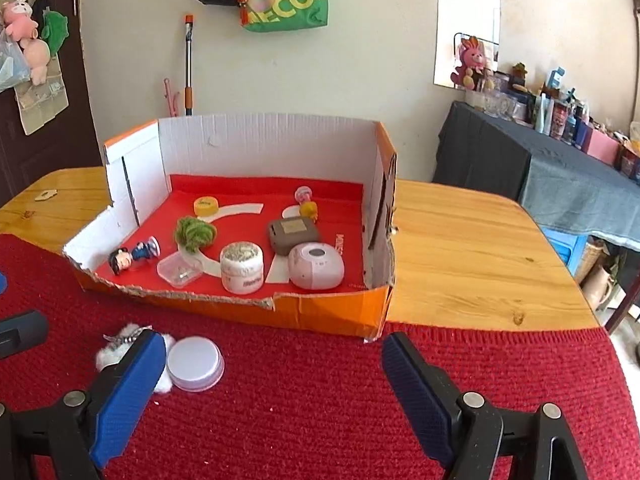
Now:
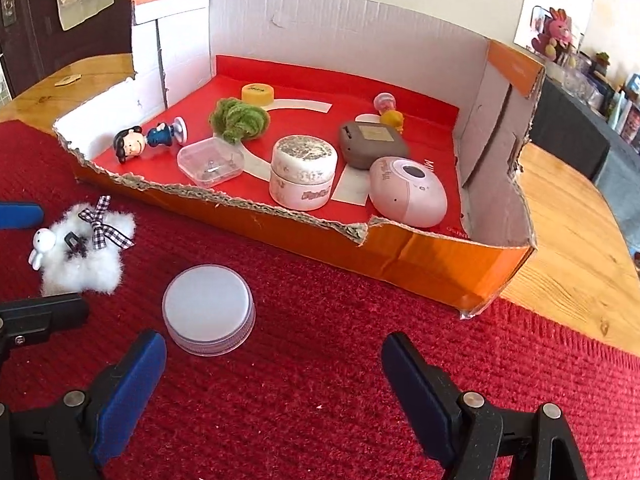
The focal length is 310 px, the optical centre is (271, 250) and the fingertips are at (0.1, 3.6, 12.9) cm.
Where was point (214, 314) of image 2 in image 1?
[198, 363]
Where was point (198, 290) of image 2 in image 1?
[185, 352]
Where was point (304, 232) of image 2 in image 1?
[244, 309]
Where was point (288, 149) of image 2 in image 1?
[229, 256]
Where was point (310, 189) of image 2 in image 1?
[247, 279]
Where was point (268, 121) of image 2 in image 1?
[215, 232]
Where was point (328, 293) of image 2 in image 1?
[268, 343]
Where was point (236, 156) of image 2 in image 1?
[196, 263]
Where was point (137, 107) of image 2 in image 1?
[118, 228]
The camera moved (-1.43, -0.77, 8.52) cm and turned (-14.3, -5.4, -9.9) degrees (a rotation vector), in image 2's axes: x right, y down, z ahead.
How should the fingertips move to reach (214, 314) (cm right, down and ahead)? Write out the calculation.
Same point in image 1: (198, 363)
Lens distortion: too large to triangulate
Depth ≈ 12.1 cm
Right of the camera = (x − centre x) × depth / focal length = (214 − 271) × 12.1 / 310 = -2.2 cm
Down from the camera = (y − centre y) × depth / focal length = (314 − 250) × 12.1 / 310 = 2.5 cm
From the fingertips = (right, down, depth) − fingertips = (-2.2, 2.5, 12.1) − (0.1, 3.6, 12.9) = (-2.3, -1.1, -0.8) cm
Between the fingers? maybe
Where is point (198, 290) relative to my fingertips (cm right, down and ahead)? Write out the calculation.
Same point in image 1: (185, 352)
Lens distortion: too large to triangulate
Depth ≈ 12.7 cm
Right of the camera = (x − centre x) × depth / focal length = (198 − 271) × 12.7 / 310 = -3.0 cm
Down from the camera = (y − centre y) × depth / focal length = (290 − 250) × 12.7 / 310 = 1.6 cm
From the fingertips = (right, down, depth) − fingertips = (-3.0, 1.6, 12.7) − (0.1, 3.6, 12.9) = (-3.1, -2.0, -0.2) cm
Between the fingers? no
